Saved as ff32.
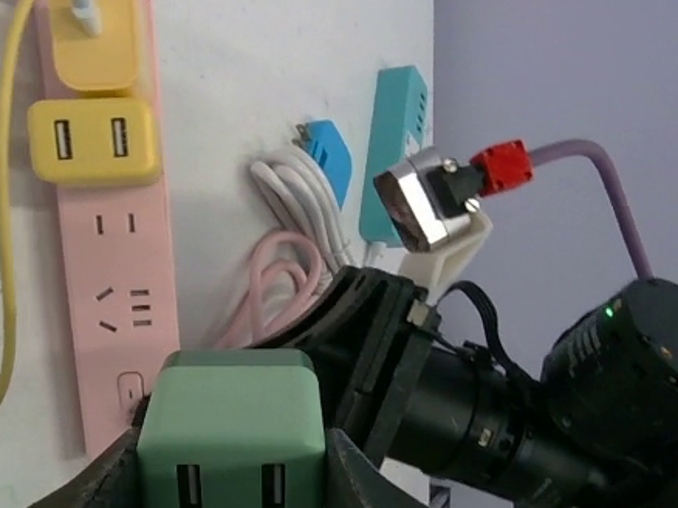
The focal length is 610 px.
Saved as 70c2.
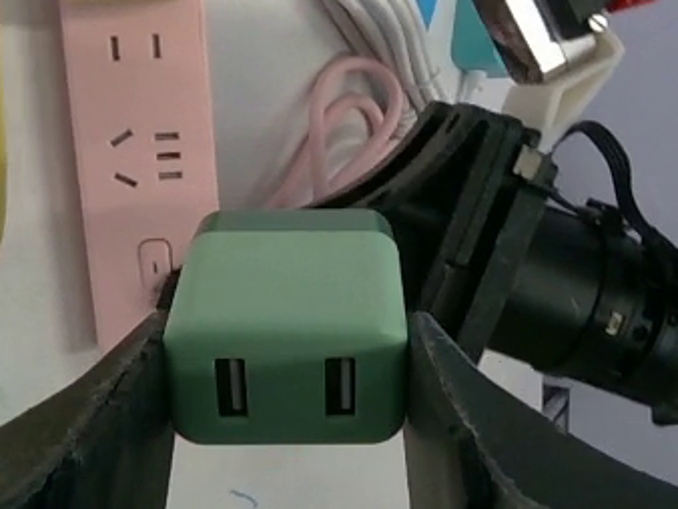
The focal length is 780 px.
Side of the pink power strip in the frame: left.
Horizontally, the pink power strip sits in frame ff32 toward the left.
